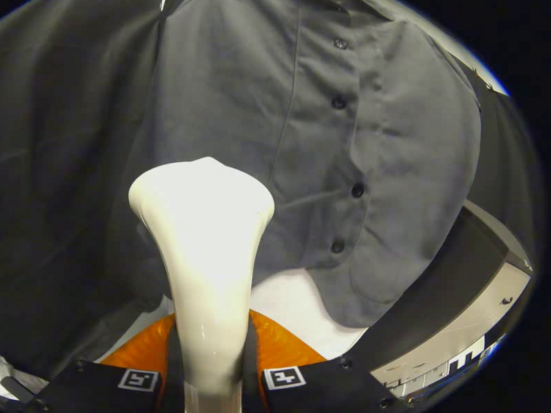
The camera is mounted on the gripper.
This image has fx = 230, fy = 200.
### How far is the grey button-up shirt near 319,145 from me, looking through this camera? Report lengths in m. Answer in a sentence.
The grey button-up shirt near 319,145 appears at a camera distance of 0.234 m.

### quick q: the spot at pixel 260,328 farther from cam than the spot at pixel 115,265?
nope

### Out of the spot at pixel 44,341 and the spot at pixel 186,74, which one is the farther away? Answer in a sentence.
Looking at the spot at pixel 44,341 and the spot at pixel 186,74, the one further back is the spot at pixel 44,341.

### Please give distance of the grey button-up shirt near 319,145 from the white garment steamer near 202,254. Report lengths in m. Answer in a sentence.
Between the grey button-up shirt near 319,145 and the white garment steamer near 202,254, the distance is 0.183 m.

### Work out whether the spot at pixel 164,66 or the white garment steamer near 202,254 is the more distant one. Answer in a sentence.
Measured from the camera, the farther of the spot at pixel 164,66 and the white garment steamer near 202,254 is the spot at pixel 164,66.

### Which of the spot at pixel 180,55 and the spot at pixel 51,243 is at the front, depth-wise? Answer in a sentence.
Checking the spot at pixel 180,55 against the spot at pixel 51,243, the one with less depth is the spot at pixel 180,55.

